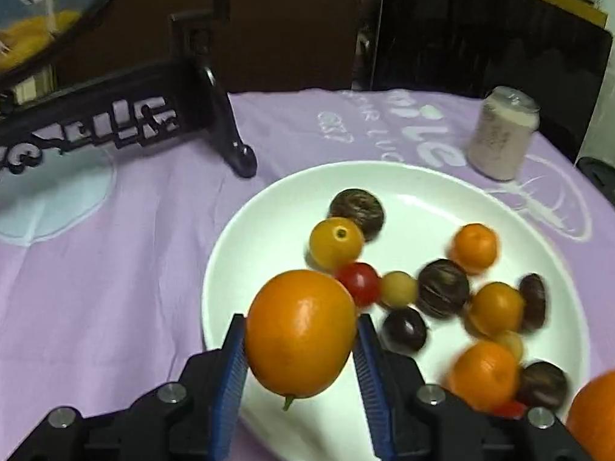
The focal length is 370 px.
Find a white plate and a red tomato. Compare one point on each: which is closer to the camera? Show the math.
White plate: pixel (238, 232), depth ~ 24.0 cm
Red tomato: pixel (358, 282), depth ~ 21.8 cm
Comparison: 21.8 < 24.0
Closer: red tomato
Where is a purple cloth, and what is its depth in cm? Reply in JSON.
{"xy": [56, 329], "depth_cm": 20.5}
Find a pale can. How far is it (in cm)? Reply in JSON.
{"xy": [502, 132], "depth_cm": 33.4}
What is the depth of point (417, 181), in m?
0.302
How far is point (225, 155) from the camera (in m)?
0.341
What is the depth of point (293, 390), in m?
0.101
